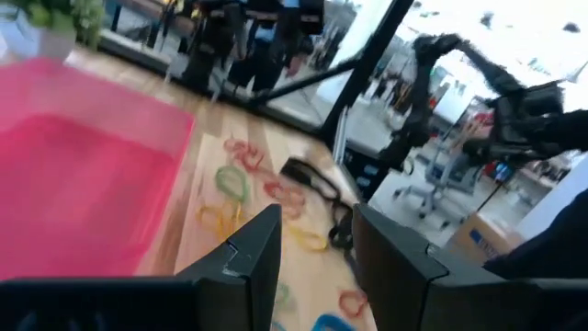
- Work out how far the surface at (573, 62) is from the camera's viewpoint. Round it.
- That's 295 centimeters.
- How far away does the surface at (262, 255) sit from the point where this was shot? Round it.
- 7 centimeters, roughly.
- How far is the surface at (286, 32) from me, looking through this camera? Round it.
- Looks like 47 centimeters.
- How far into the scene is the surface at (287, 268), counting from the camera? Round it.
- Maybe 34 centimeters.
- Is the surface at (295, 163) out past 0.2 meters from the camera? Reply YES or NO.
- YES
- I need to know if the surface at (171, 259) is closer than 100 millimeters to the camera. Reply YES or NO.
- NO
